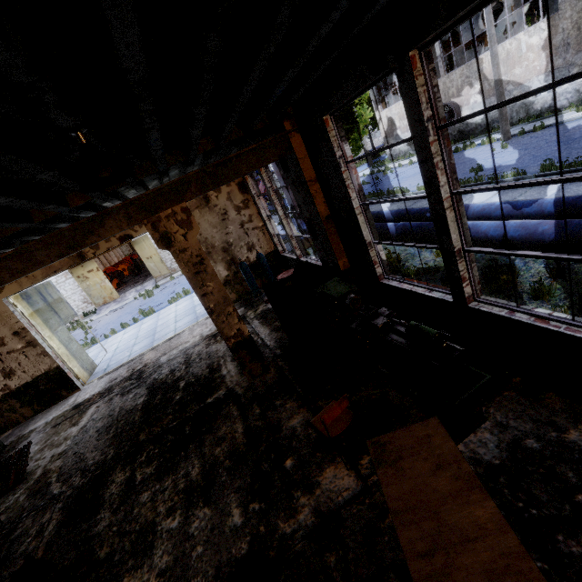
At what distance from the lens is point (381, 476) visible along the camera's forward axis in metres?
2.78

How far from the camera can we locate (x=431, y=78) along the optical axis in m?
3.14

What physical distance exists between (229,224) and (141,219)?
6.09 metres

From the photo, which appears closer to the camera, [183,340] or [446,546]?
[446,546]

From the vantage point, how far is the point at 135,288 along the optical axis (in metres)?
27.3

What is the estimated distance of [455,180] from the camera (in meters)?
3.58

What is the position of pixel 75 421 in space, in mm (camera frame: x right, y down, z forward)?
(-6285, 3798, 8469)

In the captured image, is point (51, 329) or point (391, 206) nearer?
point (51, 329)

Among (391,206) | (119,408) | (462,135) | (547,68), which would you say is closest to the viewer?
(119,408)

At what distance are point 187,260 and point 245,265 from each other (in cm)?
552

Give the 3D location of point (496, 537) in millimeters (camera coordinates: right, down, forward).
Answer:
(1471, 1763, 2078)

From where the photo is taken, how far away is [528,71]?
1914cm

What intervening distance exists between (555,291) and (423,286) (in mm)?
2308

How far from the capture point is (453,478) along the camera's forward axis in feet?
8.24

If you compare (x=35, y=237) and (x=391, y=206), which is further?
(x=391, y=206)

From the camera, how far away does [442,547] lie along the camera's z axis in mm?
2152

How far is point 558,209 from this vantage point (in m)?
5.34

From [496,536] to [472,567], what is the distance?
0.29 meters

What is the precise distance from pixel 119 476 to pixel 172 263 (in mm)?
24854

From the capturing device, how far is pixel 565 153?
11.5m

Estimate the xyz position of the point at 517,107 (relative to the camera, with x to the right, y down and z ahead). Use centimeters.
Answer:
(1609, -1300, 2064)

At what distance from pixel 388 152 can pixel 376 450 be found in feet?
120

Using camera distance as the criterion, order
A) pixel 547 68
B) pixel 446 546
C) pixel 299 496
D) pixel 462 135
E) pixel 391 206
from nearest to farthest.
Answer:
pixel 446 546 < pixel 299 496 < pixel 391 206 < pixel 547 68 < pixel 462 135
